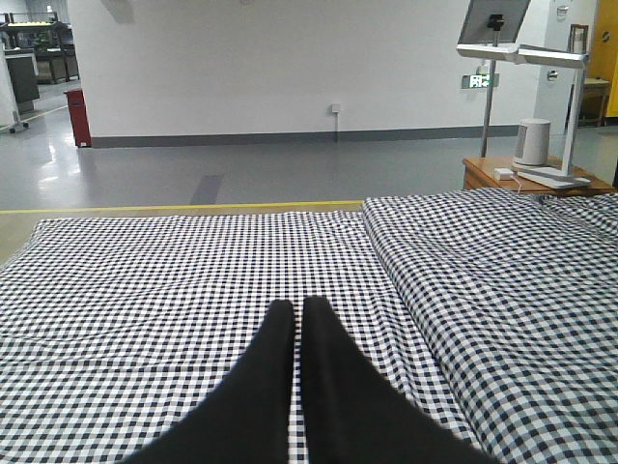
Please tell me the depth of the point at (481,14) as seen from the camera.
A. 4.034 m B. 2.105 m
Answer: B.
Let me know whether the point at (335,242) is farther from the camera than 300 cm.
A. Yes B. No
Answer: B.
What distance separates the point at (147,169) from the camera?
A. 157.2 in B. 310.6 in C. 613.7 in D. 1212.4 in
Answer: A.
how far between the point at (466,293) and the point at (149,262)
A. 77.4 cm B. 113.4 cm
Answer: A.
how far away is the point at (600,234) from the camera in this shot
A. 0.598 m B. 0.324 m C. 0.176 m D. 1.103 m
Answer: D.
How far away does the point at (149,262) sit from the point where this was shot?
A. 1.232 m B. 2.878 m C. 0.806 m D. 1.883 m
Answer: A.
